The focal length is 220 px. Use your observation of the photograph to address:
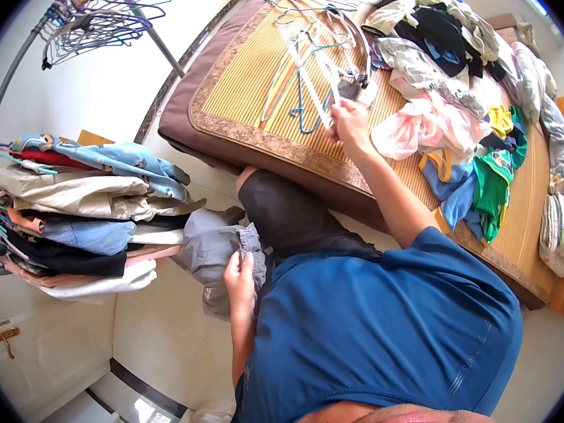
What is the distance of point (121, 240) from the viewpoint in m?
0.372

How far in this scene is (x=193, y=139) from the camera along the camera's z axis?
1.680ft

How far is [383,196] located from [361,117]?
162 millimetres

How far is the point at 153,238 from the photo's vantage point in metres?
0.563

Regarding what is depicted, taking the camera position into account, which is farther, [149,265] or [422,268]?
[149,265]

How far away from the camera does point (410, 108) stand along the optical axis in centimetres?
41.9

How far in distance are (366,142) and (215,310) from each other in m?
0.532

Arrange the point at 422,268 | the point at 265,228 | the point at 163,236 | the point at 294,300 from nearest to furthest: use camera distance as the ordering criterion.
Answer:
the point at 422,268 < the point at 294,300 < the point at 265,228 < the point at 163,236

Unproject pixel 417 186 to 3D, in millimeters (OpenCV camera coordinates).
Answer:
(337, -63, 464)

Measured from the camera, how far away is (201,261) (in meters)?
0.541

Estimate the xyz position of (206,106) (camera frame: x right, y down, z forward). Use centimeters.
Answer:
(-19.7, -27.6, 49.8)

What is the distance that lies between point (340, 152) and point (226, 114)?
0.967 feet

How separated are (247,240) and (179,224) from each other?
1.150ft

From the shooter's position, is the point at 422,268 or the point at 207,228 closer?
the point at 422,268

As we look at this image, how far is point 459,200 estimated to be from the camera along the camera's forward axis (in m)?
0.397

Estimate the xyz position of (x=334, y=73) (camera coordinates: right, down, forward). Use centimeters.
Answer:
(12.8, -33.8, 44.0)

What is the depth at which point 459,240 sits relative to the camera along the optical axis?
1.441ft

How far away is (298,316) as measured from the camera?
281 millimetres

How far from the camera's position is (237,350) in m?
0.388

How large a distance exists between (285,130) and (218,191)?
1.951 ft

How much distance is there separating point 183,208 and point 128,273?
12.69 inches

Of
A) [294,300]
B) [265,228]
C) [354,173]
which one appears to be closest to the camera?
[294,300]
